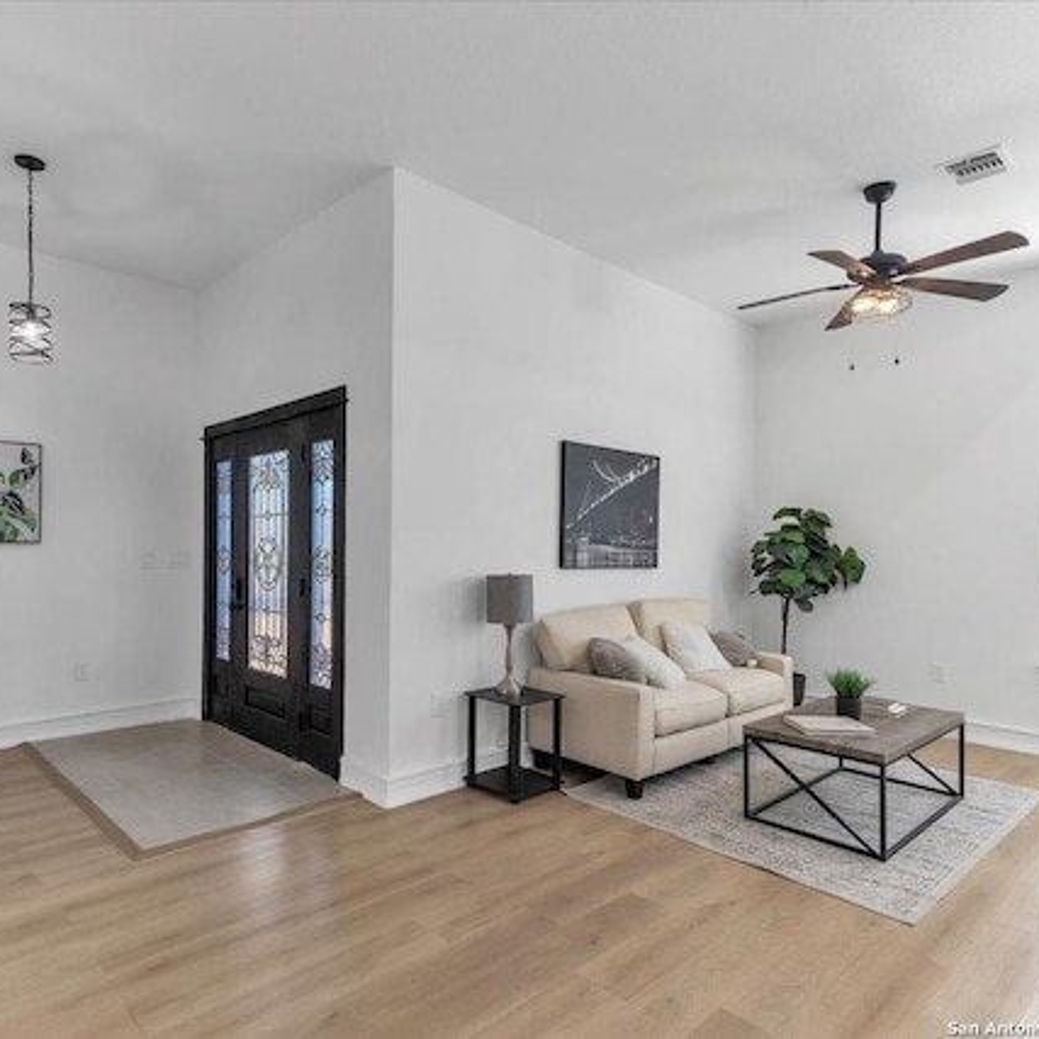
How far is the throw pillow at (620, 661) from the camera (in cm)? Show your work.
Opposite edges: (587, 655), (643, 666)
True span ≈ 32.1 cm
Span in the image = √((643 - 587)² + (666 - 655)²) = 57 px
Focal length ≈ 740 px
Depth = focal length · true span / span in the image = 740 · 32.1 / 57 = 416.7 cm
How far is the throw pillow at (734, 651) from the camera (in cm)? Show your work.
Opposite edges: (721, 630), (751, 667)
True span ≈ 32.6 cm
Span in the image = √((751 - 721)² + (667 - 630)²) = 48 px
Depth = focal length · true span / span in the image = 740 · 32.6 / 48 = 502.6 cm
